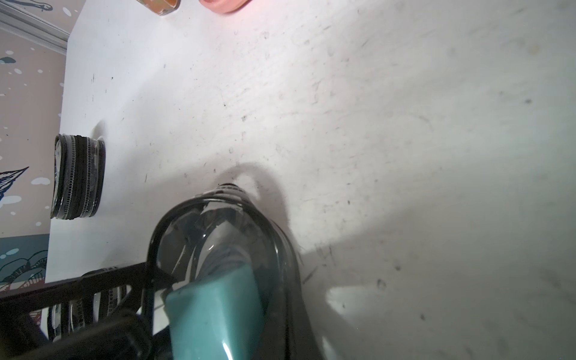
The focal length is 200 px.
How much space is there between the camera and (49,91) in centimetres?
50.5

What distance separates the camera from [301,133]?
10.7 cm

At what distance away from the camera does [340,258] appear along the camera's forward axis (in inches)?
3.57

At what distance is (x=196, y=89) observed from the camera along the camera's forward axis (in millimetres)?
165

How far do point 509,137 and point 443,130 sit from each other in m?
0.017

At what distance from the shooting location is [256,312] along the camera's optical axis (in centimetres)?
8.8

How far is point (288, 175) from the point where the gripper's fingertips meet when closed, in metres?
0.054

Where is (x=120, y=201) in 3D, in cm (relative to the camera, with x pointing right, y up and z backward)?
(-19.0, -2.5, -23.1)

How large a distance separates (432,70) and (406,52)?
0.043ft

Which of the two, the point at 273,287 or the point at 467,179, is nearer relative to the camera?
the point at 467,179

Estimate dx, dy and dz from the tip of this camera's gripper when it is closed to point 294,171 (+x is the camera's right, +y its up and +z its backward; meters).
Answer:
(0.004, 0.054, -0.012)

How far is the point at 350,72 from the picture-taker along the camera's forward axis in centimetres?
9.5

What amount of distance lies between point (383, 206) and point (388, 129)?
0.030 m

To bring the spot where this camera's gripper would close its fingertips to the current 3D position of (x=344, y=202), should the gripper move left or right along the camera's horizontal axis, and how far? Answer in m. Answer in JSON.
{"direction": "right", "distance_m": 0.026}

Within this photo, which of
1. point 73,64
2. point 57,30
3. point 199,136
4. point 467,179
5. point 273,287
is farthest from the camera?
point 57,30

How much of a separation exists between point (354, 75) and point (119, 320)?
13.0cm

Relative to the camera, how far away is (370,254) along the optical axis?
0.084 meters

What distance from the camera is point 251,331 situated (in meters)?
0.082

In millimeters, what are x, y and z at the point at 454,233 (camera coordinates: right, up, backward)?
(59, -18, -70)

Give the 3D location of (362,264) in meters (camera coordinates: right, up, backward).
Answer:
(0.033, -0.034, -0.085)

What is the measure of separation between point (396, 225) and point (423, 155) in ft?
0.089

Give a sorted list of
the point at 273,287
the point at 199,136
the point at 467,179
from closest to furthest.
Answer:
1. the point at 467,179
2. the point at 273,287
3. the point at 199,136

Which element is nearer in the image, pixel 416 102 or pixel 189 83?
pixel 416 102

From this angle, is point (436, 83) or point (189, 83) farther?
point (189, 83)

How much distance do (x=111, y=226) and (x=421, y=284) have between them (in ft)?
1.009

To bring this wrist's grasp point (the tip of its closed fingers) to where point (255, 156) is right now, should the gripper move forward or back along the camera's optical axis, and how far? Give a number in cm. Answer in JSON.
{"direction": "forward", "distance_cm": 2.8}

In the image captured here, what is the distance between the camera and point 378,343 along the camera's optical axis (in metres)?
0.080
